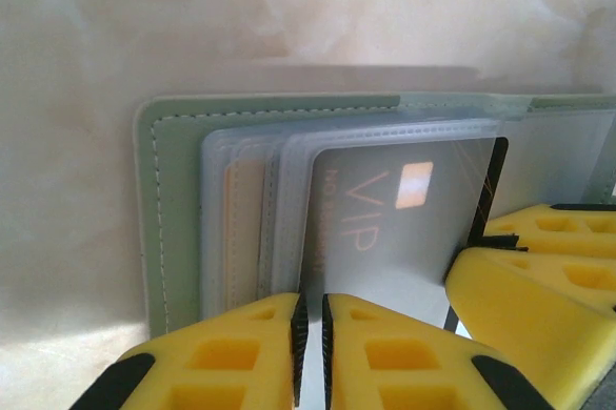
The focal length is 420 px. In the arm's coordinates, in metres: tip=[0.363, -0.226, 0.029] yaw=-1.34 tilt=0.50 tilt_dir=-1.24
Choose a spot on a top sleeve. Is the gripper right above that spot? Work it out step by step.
Top sleeve: pixel (292, 222)
Spot straight below the gripper: (305, 302)
Gap right in the picture ≈ -0.004 m
Gap up in the picture ≈ 0.023 m
Picture right, in the arm's axes = (cos(yaw), sin(yaw)) = (cos(-1.34), sin(-1.34)) = (0.229, -0.973)
Picture up, in the arm's axes = (-sin(yaw), cos(yaw)) = (0.973, 0.229)
Move = gap right × picture right + gap up × picture up = -0.004 × (0.229, -0.973) + 0.023 × (0.973, 0.229) = (0.021, 0.009) m
Goal = tip + move = (0.363, -0.226) + (0.021, 0.009) = (0.384, -0.217) m
Length of the move = √(0.021² + 0.009²) = 0.023 m
Lined up (within 0.02 m)? 0.023 ≥ 0.02, so no
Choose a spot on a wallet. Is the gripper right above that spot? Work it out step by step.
Wallet: pixel (174, 210)
Spot straight below the gripper: (305, 302)
Gap right in the picture ≈ -0.025 m
Gap up in the picture ≈ 0.028 m
Picture right, in the arm's axes = (cos(yaw), sin(yaw)) = (cos(-1.34), sin(-1.34)) = (0.229, -0.973)
Picture up, in the arm's axes = (-sin(yaw), cos(yaw)) = (0.973, 0.229)
Move = gap right × picture right + gap up × picture up = -0.025 × (0.229, -0.973) + 0.028 × (0.973, 0.229) = (0.022, 0.031) m
Goal = tip + move = (0.363, -0.226) + (0.022, 0.031) = (0.385, -0.195) m
Length of the move = √(0.022² + 0.031²) = 0.038 m
Lined up (within 0.02 m)? 0.038 ≥ 0.02, so no
